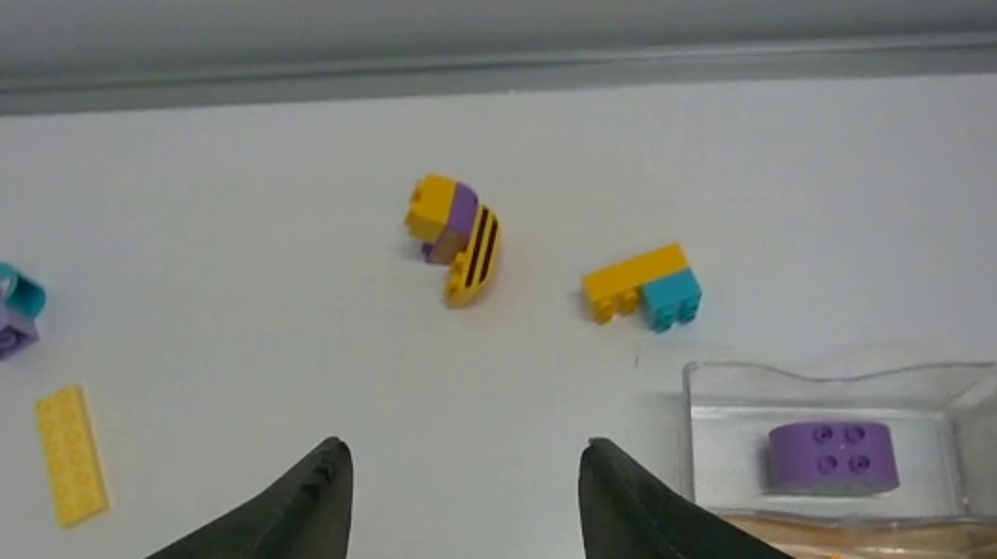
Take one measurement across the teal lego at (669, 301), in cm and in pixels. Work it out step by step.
Real span ≈ 3.4 cm
Edges: (644, 311), (698, 291)
Span in pixels = √((698 - 644)² + (311 - 291)²) = 58 px
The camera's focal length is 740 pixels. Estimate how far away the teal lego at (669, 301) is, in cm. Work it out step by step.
Depth = focal length · real span / span in pixels = 740 · 3.4 / 58 = 43.4 cm
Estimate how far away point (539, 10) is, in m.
0.569
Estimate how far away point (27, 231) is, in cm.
57.8
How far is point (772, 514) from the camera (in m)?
0.359
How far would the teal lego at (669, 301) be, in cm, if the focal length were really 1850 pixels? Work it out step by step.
Depth = focal length · real span / span in pixels = 1850 · 3.4 / 58 = 108.4 cm
